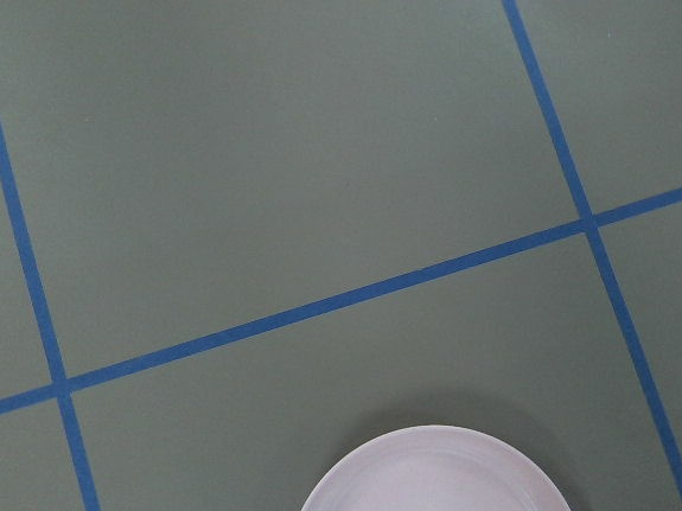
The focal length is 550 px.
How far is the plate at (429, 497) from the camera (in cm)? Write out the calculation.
True size ≈ 17.1 cm
Opposite edges: (308, 497), (562, 497)
Apparent size = 562 − 308 = 254 px
Depth = focal length × true size / apparent size = 550 × 17.1 / 254 = 37.0 cm
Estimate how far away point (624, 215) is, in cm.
41.7
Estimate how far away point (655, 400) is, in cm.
40.3
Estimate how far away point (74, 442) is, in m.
0.394
